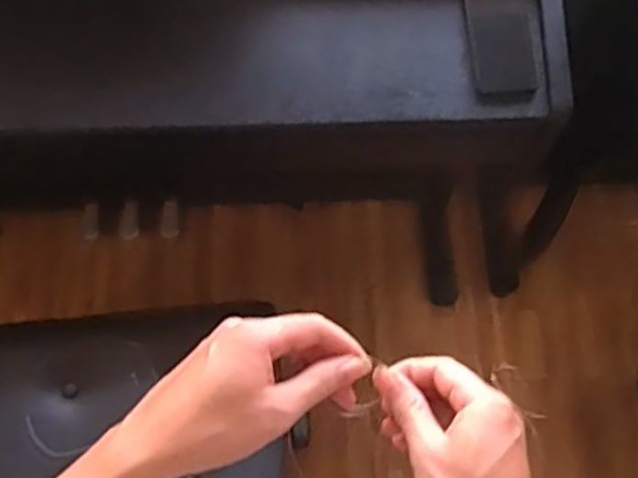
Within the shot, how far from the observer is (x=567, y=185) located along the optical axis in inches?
49.71

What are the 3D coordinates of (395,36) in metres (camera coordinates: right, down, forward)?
(0.097, -0.257, 0.876)

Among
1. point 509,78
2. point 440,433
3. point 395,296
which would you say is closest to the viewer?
point 440,433

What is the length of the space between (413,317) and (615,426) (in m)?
0.49

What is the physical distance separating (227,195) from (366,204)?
33.4 cm

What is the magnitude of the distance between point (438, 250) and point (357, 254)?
19.2cm

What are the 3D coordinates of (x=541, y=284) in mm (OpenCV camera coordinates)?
(545, 110, 1716)

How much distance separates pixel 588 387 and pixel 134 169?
113.3 centimetres

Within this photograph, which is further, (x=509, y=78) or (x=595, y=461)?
(x=595, y=461)

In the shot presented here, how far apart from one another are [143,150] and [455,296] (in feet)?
2.63

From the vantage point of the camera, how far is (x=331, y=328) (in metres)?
0.42

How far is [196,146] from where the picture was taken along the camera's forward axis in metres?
1.64

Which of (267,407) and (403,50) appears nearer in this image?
(267,407)

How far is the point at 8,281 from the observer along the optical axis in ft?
5.40

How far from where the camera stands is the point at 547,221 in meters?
1.33

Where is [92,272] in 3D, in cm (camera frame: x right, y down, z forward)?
(-52.4, 7.6, 163.1)

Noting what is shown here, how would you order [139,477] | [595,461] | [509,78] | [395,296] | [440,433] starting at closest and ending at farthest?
[139,477] < [440,433] < [509,78] < [595,461] < [395,296]

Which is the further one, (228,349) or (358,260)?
(358,260)

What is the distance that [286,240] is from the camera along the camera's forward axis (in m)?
1.71

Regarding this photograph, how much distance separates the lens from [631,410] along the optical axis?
151.2 cm

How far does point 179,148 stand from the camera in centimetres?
163.5

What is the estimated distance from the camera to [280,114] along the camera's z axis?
837 millimetres

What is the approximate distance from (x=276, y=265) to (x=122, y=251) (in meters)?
0.36
